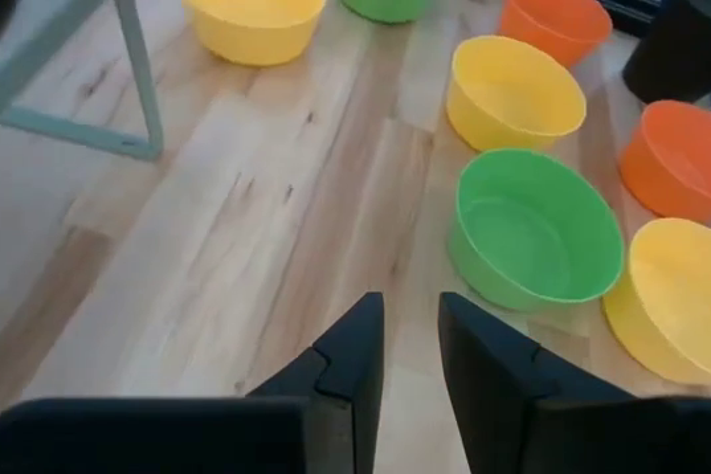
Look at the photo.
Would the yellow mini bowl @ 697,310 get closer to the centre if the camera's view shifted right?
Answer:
Yes
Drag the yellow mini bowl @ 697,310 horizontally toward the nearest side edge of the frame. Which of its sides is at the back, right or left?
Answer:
Left
